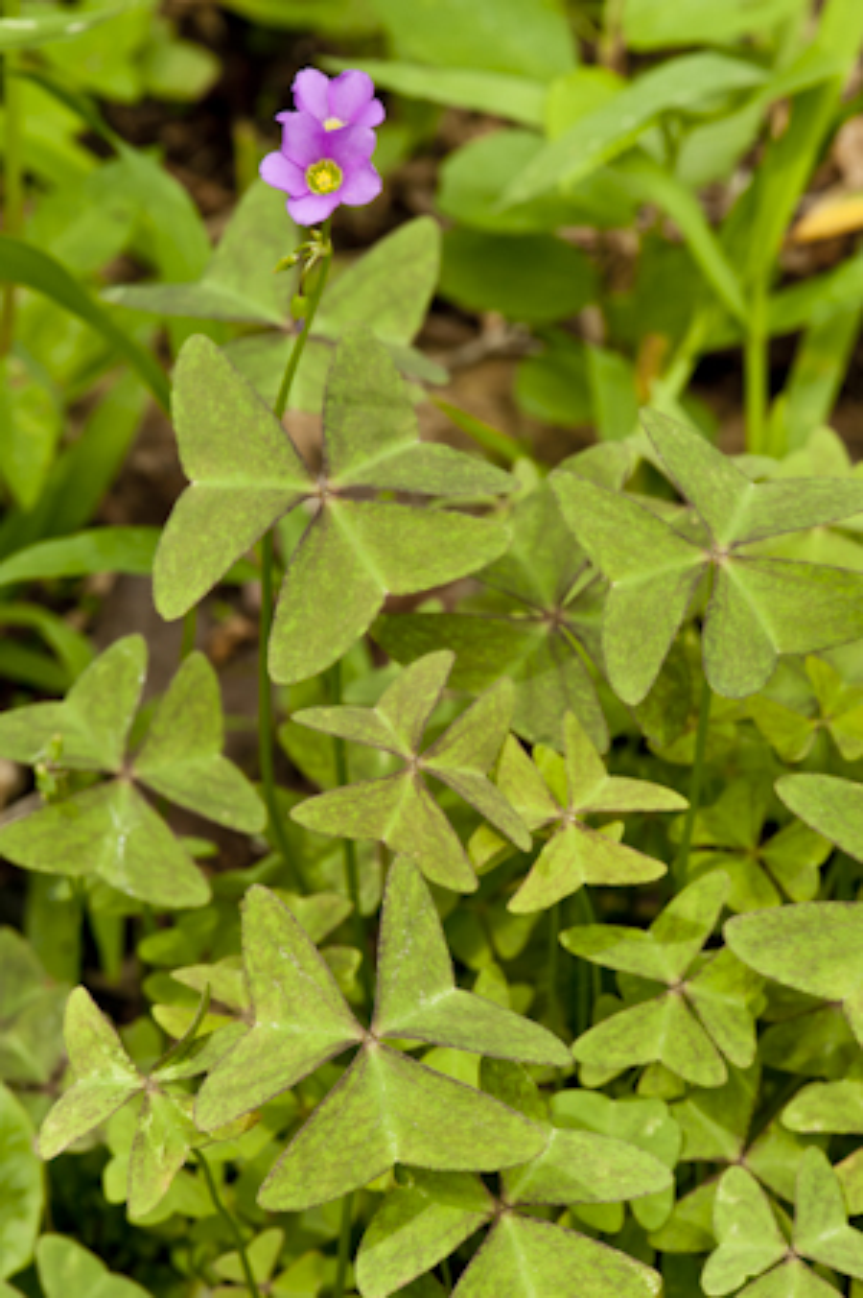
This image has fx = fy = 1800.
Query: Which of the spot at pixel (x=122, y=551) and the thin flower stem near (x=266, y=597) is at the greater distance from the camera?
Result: spot at pixel (x=122, y=551)
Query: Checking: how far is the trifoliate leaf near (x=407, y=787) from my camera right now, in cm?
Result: 25.2
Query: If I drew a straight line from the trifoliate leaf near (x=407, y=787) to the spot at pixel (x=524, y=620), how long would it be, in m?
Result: 0.041
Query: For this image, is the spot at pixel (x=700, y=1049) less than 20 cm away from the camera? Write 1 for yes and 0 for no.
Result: 0
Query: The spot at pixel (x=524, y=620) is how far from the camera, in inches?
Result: 11.0
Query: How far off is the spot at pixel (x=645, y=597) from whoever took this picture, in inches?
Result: 9.9
